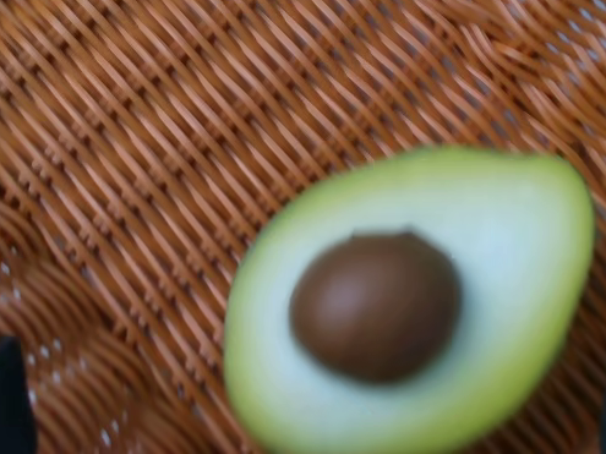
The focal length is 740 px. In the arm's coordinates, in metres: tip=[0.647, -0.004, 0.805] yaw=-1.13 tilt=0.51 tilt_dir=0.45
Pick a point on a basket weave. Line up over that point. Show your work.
Basket weave: pixel (149, 50)
Where the gripper would land: (317, 331)
Error right in the picture ≈ -0.046 m
Error up in the picture ≈ 0.075 m
Picture right, in the arm's axes = (cos(yaw), sin(yaw)) = (cos(-1.13), sin(-1.13)) = (0.427, -0.904)
Picture up, in the arm's axes = (-sin(yaw), cos(yaw)) = (0.904, 0.427)
Move = error right × picture right + error up × picture up = -0.046 × (0.427, -0.904) + 0.075 × (0.904, 0.427) = (0.048, 0.074) m
Target = tip + move = (0.647, -0.004) + (0.048, 0.074) = (0.695, 0.070) m
Distance to move = √(0.048² + 0.074²) = 0.088 m
Lined up to begin with (within 0.02 m)? 0.088 ≥ 0.02, so no
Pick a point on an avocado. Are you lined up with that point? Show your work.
Avocado: pixel (418, 295)
Where the gripper would land: (317, 331)
Error right in the picture ≈ 0.021 m
Error up in the picture ≈ 0.007 m
Picture right, in the arm's axes = (cos(yaw), sin(yaw)) = (cos(-1.13), sin(-1.13)) = (0.427, -0.904)
Picture up, in the arm's axes = (-sin(yaw), cos(yaw)) = (0.904, 0.427)
Move = error right × picture right + error up × picture up = 0.021 × (0.427, -0.904) + 0.007 × (0.904, 0.427) = (0.015, -0.016) m
Target = tip + move = (0.647, -0.004) + (0.015, -0.016) = (0.662, -0.020) m
Distance to move = √(0.015² + (-0.016)²) = 0.022 m
Lined up (within 0.02 m)? 0.022 ≥ 0.02, so no
